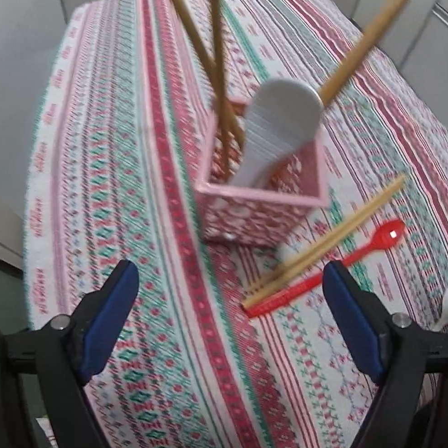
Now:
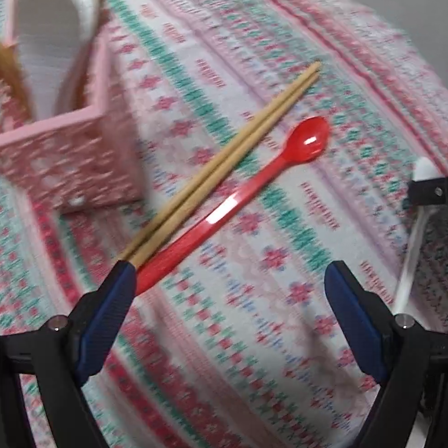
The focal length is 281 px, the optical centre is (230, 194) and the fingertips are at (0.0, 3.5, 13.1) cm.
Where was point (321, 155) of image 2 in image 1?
[393, 246]
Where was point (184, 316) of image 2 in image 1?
[286, 339]
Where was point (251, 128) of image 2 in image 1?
[355, 217]
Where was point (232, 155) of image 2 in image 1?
[340, 234]
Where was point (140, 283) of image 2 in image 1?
[261, 307]
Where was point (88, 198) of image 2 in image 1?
[238, 236]
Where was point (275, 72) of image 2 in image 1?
[375, 174]
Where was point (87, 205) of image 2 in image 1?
[234, 240]
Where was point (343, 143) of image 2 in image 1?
[408, 241]
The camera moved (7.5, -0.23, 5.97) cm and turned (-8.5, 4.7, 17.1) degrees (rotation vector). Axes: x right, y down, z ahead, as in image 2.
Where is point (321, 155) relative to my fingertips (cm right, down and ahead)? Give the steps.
Match in image 1: (393, 246)
Lens distortion: too large to triangulate
Estimated depth ~ 18.0 cm
Right of the camera ~ 6.0 cm
Down from the camera ~ -2.6 cm
From the fingertips = (right, down, depth) - fingertips = (6.0, -2.6, 18.0) - (0.0, 3.5, 13.1) = (6.0, -6.1, 4.9) cm
Between the fingers? no
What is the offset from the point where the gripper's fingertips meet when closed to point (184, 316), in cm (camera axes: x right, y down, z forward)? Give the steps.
Match in image 1: (286, 339)
Lens distortion: too large to triangulate
Estimated depth ~ 13.8 cm
Right of the camera ~ -2.5 cm
Down from the camera ~ 6.5 cm
From the fingertips = (right, down, depth) - fingertips = (-2.5, 6.5, 13.8) - (0.0, 3.5, 13.1) = (-2.5, 3.0, 0.7) cm
Between the fingers? no
